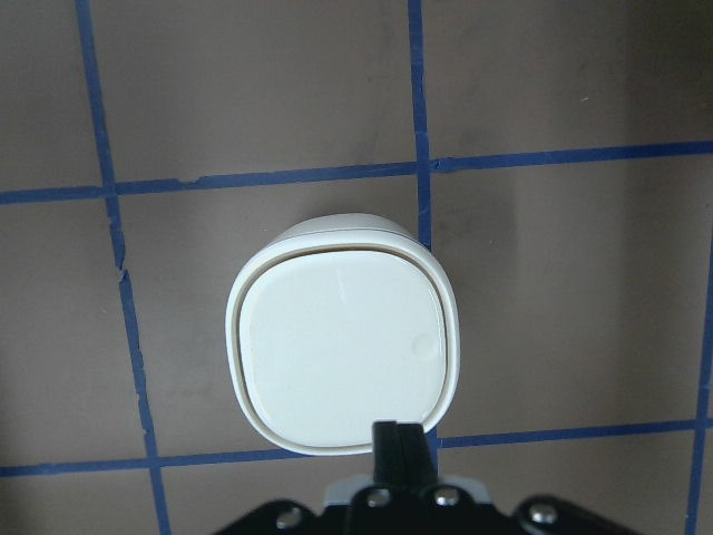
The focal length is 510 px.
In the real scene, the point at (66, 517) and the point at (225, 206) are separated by 12.9 inches, point to point.
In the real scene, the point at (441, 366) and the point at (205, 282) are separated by 8.6 inches, point to point.
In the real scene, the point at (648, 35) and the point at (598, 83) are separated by 1.9 inches, point to point.
